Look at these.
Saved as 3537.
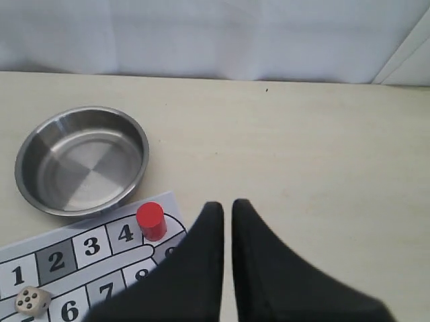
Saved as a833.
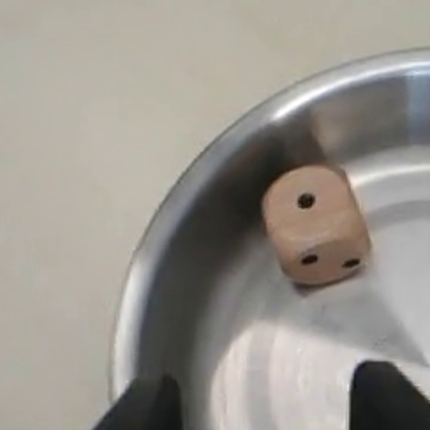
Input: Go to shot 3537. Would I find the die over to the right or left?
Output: left
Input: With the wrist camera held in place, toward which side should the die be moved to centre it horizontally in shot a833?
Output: left
